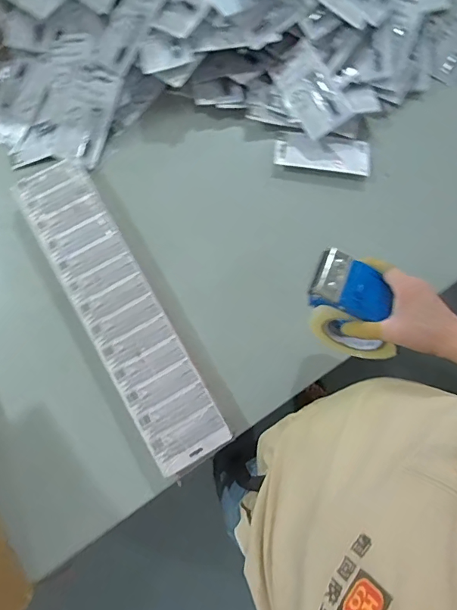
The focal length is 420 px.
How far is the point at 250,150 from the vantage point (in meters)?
0.74

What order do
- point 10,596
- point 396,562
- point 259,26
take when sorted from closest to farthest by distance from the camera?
point 396,562 < point 10,596 < point 259,26

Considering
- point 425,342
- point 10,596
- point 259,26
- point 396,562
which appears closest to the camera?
point 396,562

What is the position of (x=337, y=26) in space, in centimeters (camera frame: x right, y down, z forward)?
(17.8, -45.5, 68.8)

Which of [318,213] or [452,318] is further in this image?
[318,213]

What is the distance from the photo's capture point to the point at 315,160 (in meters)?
0.71

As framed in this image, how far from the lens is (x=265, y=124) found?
0.73m

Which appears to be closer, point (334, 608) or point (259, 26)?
point (334, 608)

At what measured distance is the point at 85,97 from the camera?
2.329ft

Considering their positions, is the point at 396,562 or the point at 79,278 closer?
the point at 396,562

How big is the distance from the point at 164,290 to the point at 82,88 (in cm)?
37.1

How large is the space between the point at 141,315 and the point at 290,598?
1.428ft

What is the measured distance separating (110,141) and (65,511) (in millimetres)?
601

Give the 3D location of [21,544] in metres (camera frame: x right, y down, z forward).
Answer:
(-0.292, 0.338, 0.595)

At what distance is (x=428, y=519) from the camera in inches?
9.08

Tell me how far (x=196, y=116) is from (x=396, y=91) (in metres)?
0.35

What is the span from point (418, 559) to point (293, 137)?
0.66m

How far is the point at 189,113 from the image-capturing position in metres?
0.74

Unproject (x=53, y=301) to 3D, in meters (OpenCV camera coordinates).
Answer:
(-0.285, -0.006, 0.687)

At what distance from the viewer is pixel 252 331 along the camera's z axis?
0.72 meters

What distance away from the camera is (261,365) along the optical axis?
0.69 metres

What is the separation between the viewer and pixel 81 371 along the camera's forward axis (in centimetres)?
66.7

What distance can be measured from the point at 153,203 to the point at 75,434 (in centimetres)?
39.2
